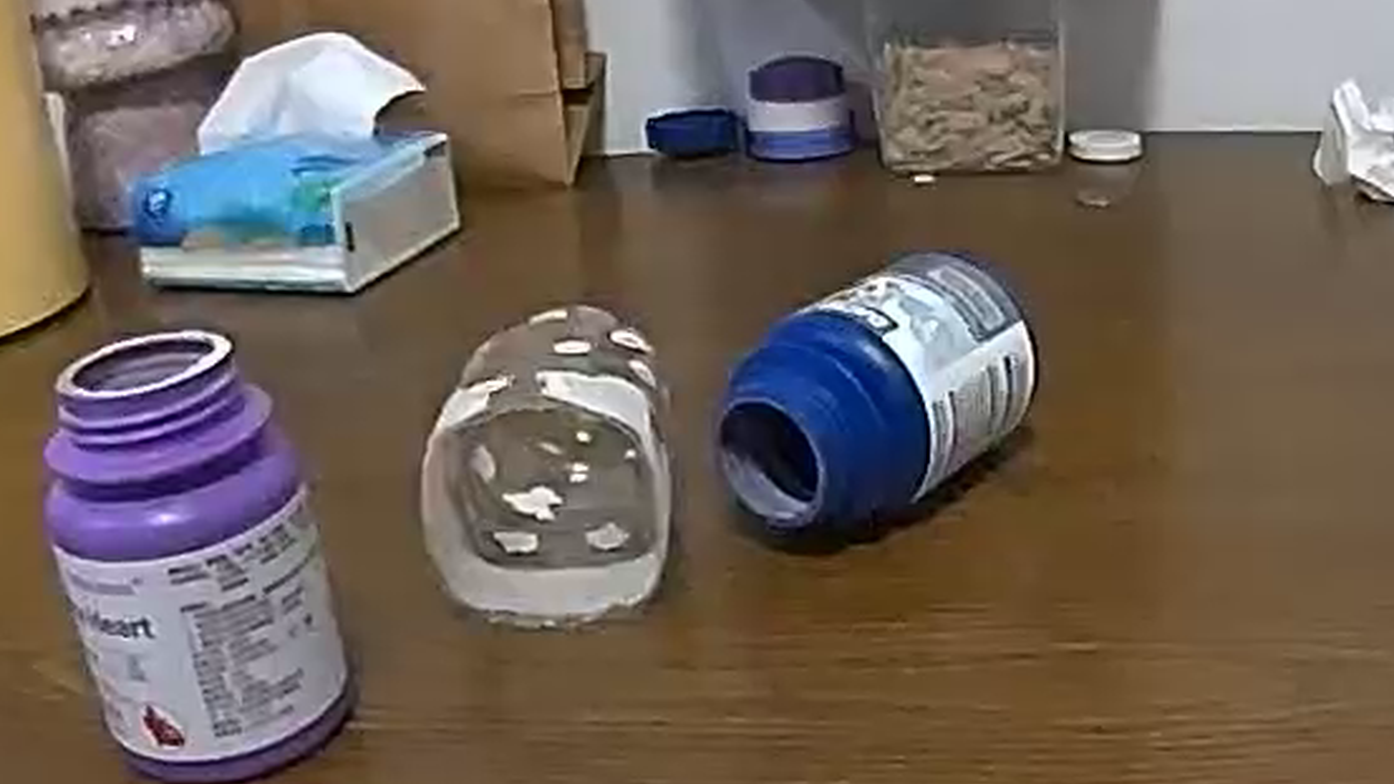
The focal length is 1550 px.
Ignore everything else; how wide is the blue bottle at pixel <881, 397>?
6.3 cm
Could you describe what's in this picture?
A wooden table holds open bottles, a clear container lying on its side and a pack of tissues, with a brown paper bag, lids and a tub of light brown pieces near the wall.
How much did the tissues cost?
Can't tell from the photo.
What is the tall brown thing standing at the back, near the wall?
It looks like a brown paper bag.
